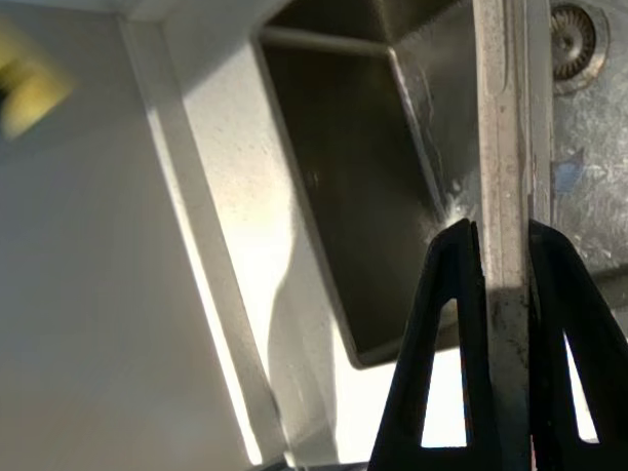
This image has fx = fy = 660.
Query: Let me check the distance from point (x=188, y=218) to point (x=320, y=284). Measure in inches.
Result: The straight-line distance between point (x=188, y=218) and point (x=320, y=284) is 8.4 inches.
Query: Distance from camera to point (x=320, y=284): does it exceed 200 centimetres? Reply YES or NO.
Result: NO
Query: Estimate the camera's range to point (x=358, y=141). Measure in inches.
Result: Relative to the camera, point (x=358, y=141) sits at a depth of 32.6 inches.
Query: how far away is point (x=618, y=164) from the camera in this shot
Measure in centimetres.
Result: In camera coordinates, point (x=618, y=164) has a depth of 69.1 centimetres.
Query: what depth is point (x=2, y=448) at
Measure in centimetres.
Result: The distance from the camera to point (x=2, y=448) is 70.4 centimetres.
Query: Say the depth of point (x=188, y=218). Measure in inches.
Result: The distance between the lens and point (x=188, y=218) is 34.5 inches.
